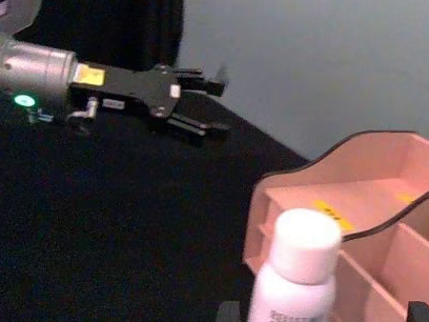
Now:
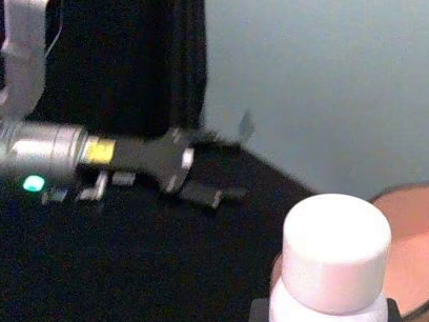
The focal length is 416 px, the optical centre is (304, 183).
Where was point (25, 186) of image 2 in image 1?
[17, 100]
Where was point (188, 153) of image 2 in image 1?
[175, 86]
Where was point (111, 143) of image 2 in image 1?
[102, 70]
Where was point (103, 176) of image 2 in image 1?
[93, 100]
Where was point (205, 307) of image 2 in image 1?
[186, 231]
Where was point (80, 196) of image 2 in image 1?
[72, 115]
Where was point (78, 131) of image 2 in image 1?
[70, 54]
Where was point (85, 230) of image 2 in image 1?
[64, 160]
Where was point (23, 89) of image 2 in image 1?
[22, 5]
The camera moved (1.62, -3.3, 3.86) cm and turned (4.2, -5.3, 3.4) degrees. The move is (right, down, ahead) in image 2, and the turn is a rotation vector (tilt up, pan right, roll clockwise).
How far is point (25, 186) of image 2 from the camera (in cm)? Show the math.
Same point in image 1: (17, 100)
Lens distortion: small
With the camera's turn undone = (17, 100) rotated by (-4.2, 5.3, -3.4) degrees = (70, 150)
Parallax in x = 70 - 25 = 45 px
Pixels from centre = 70 - 304 = -234 px
Depth = (focal length * move right - pixels from centre * move ahead) / parallax = (416 * 1.62 - (-234) * 3.86) / 45 = (673.92 - (-903.24)) / 45 = 1577.16 / 45 = 35.0 cm
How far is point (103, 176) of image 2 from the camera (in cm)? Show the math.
Same point in image 1: (93, 100)
Lens distortion: small
With the camera's turn undone = (93, 100) rotated by (-4.2, 5.3, -3.4) degrees = (138, 145)
Parallax in x = 138 - 103 = 35 px
Pixels from centre = 138 - 304 = -166 px
Depth = (focal length * move right - pixels from centre * move ahead) / parallax = (416 * 1.62 - (-166) * 3.86) / 35 = (673.92 - (-640.76)) / 35 = 1314.68 / 35 = 37.6 cm
